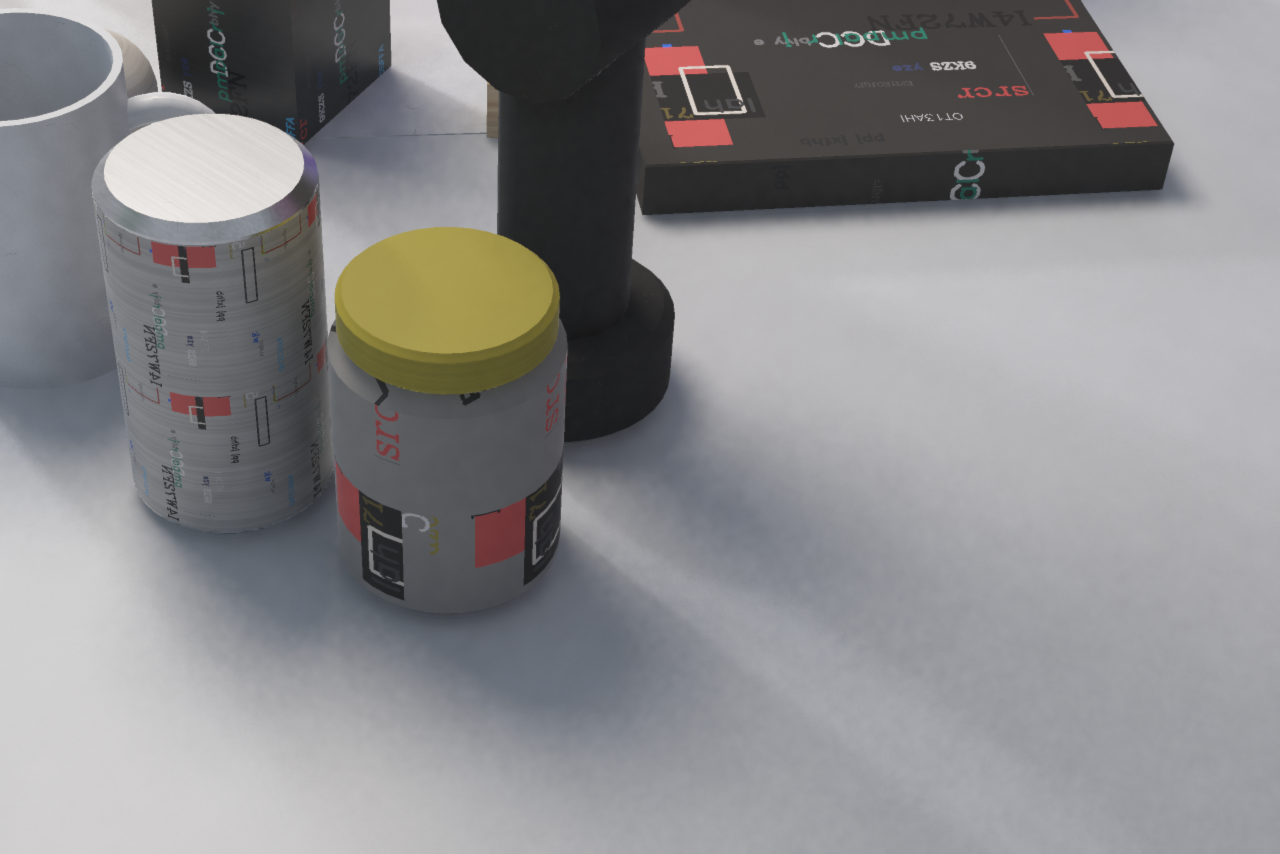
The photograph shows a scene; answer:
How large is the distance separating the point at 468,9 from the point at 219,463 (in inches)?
6.28

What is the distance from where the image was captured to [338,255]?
778 mm

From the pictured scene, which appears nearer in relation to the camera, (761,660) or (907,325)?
(761,660)

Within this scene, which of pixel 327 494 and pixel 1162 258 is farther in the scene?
pixel 1162 258

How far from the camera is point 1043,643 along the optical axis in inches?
25.27

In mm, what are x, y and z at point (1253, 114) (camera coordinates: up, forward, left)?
(137, 893, -269)

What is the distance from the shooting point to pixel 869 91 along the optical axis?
84.3 cm

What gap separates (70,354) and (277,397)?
11.6cm

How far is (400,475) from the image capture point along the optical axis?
1.951ft

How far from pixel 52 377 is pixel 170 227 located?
15.0 cm

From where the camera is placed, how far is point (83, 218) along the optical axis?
0.674 m

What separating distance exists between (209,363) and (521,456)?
9.8 cm

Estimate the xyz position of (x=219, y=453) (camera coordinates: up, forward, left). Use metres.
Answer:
(-0.008, 0.632, 0.130)

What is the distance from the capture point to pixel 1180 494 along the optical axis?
69.9 cm

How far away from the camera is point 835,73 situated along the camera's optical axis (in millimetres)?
852

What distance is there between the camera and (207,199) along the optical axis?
58.9 centimetres

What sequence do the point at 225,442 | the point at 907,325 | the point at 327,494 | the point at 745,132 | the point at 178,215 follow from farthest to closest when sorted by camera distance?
1. the point at 745,132
2. the point at 907,325
3. the point at 327,494
4. the point at 225,442
5. the point at 178,215
